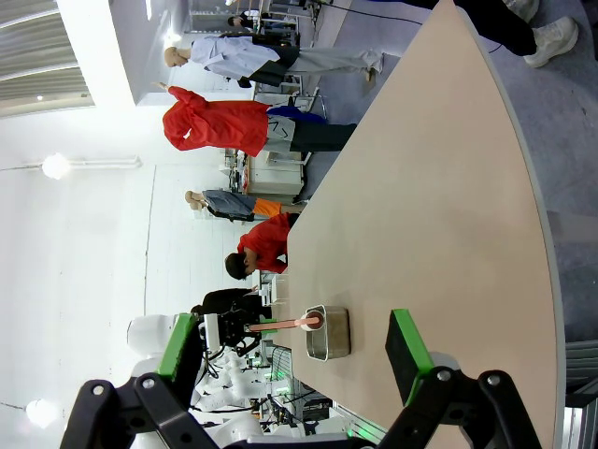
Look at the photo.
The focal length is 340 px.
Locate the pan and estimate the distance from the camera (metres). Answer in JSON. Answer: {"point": [327, 335], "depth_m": 0.7}
